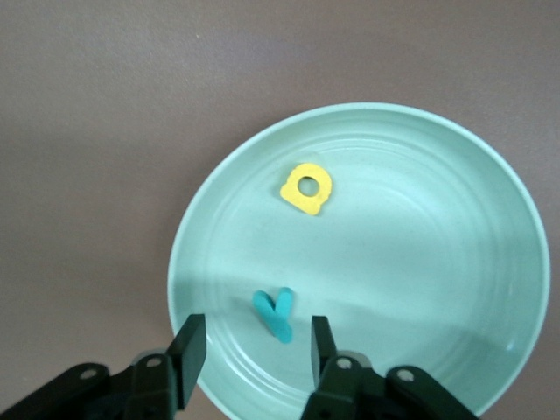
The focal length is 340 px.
(1) For the log: distance between the surface at column 326, row 179 and the green plate @ column 455, row 262? Roughly is fine.
Solution: Estimated: 9 centimetres.
(2) camera to the green plate @ column 455, row 262 distance pls
Roughly is fine.
Solution: That's 19 centimetres.
(3) How far is it from the surface at column 255, row 140 over to the surface at column 31, row 31? Roughly is fine.
Solution: Best guess: 14 centimetres.
(4) is the camera less than 13 centimetres away from the surface at column 234, row 30
Answer yes or no.
Solution: no
(5) Determine whether the surface at column 255, row 140 is positioned at a distance of less than 11 centimetres from the camera. Answer yes or no.
Solution: no
(6) What is the true 3D distance from the surface at column 416, row 31 to the surface at column 234, row 30? Roughly is fine.
Solution: That's roughly 10 centimetres.
(7) Estimate the camera's range to the surface at column 326, row 179. Roughly is fine.
Solution: Approximately 18 centimetres.
(8) how far away is the surface at column 70, row 81 from the surface at column 82, row 136
Roughly is fine.
Solution: That's roughly 3 centimetres.
